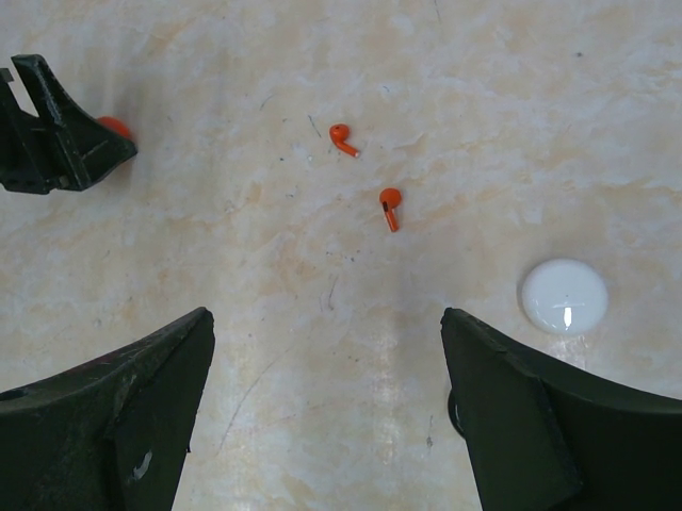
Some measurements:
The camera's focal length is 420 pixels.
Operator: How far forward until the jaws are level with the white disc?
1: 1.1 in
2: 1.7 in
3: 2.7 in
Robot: 3
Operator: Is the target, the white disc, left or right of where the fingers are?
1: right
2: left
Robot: 1
